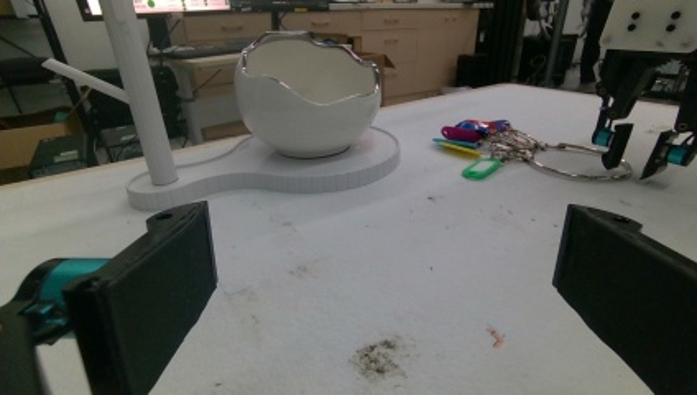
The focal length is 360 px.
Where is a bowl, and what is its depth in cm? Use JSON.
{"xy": [308, 86], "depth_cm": 37.9}
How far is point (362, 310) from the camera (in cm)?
18.1
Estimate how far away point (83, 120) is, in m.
2.230
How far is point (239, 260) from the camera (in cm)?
22.1
